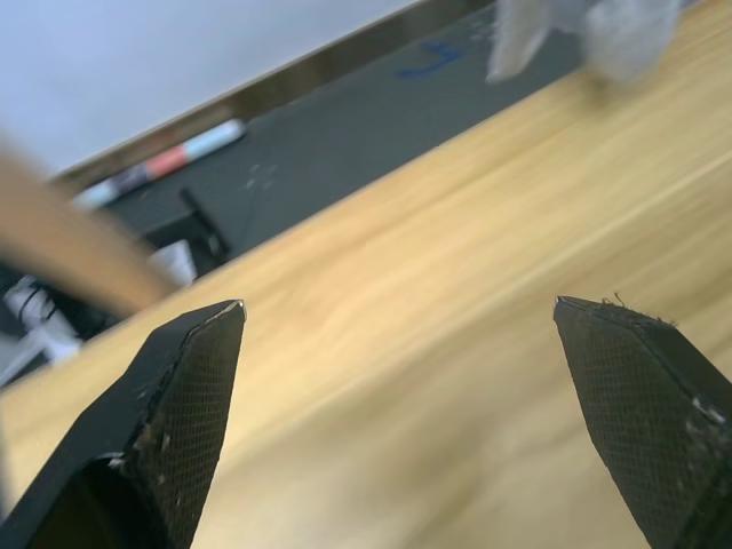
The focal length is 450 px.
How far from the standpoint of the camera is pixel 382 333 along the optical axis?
23.5cm

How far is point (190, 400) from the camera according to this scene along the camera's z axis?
7.0 centimetres

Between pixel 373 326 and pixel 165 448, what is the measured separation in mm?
178

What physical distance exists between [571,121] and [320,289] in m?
0.182

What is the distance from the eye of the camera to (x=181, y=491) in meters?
0.067

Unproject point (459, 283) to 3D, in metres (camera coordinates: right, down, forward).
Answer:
(0.052, 0.006, 0.240)

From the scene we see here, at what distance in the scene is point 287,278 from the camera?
25.7 centimetres

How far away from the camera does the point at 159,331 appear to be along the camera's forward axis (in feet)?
0.258

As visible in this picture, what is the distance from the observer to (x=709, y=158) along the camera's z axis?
0.802 feet

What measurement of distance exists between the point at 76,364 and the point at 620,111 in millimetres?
348

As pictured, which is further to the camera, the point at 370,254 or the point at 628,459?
the point at 370,254

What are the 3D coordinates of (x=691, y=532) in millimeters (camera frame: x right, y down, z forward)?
(47, 37, 63)

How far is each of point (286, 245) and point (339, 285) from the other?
0.138 feet

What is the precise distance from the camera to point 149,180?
42.35 inches

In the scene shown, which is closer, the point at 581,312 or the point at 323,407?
the point at 581,312

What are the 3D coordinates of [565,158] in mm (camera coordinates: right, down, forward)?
(119, -66, 262)

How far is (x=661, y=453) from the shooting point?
68 mm

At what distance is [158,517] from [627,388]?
0.248ft

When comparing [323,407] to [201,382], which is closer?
[201,382]

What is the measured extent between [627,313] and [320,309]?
17.8cm

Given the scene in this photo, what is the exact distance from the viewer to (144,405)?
0.199 feet
